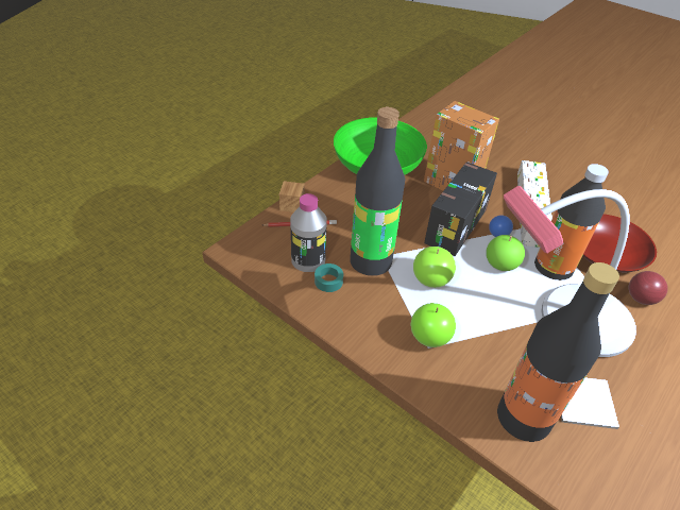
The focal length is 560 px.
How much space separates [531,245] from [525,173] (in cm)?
17.8

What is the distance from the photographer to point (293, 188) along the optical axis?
42.75 inches

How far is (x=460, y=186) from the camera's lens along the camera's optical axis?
1026mm

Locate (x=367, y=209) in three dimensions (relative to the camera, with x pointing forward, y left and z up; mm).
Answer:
(888, -43, 71)

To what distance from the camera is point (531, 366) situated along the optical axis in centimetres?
69.5

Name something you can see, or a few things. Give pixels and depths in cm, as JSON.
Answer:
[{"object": "ball", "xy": [500, 225], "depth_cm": 104.1}, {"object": "box", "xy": [459, 207], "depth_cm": 98.4}, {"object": "bottle", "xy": [308, 235], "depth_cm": 92.6}]

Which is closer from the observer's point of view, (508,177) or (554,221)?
(554,221)

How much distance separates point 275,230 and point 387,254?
23.0cm

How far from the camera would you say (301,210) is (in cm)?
91.8

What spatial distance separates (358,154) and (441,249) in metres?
0.373

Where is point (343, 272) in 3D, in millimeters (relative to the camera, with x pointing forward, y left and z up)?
(993, -7, -31)

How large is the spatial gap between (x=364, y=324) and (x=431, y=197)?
0.360 metres

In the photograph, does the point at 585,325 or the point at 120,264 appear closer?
the point at 585,325

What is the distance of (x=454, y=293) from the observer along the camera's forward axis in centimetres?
96.9

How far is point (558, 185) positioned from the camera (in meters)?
1.194

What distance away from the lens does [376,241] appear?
0.930 metres

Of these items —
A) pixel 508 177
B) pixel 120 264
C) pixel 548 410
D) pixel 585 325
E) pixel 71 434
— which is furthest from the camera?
pixel 120 264

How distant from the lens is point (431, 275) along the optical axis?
0.934 metres
